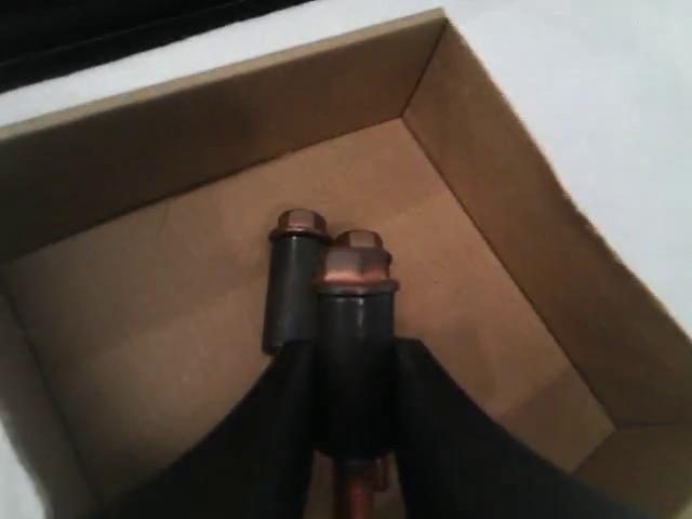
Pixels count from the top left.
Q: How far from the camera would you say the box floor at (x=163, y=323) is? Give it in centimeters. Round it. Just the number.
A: 15
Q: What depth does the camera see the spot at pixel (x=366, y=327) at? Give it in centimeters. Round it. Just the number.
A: 11
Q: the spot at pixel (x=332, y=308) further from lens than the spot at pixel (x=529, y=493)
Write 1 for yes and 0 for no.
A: 1
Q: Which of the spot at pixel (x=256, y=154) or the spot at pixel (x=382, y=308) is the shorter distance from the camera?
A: spot at pixel (x=382, y=308)
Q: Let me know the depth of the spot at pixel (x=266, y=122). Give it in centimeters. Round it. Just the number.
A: 16
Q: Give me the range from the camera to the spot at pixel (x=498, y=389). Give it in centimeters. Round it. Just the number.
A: 17
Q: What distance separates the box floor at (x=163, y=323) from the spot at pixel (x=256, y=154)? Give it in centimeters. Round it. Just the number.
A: 6
